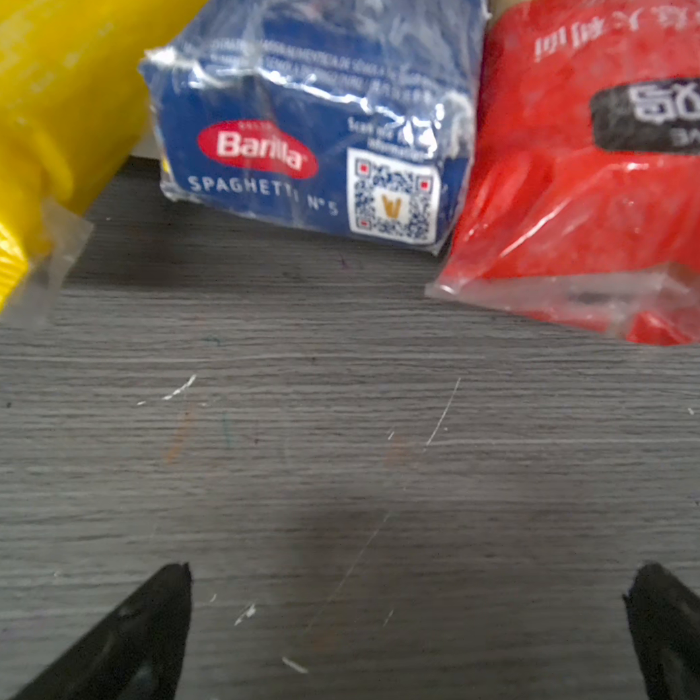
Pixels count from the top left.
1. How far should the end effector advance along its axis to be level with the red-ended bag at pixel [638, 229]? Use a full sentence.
Along the gripper's pointing direction, the red-ended bag at pixel [638, 229] lies ahead of the fingertips by 0.7 in.
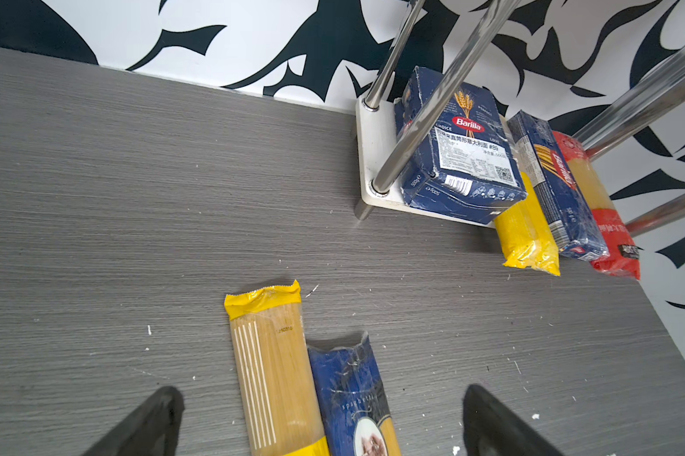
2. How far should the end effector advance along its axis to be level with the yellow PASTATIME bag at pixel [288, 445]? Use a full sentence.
Along the gripper's pointing direction, the yellow PASTATIME bag at pixel [288, 445] lies ahead of the fingertips by 3.9 in.
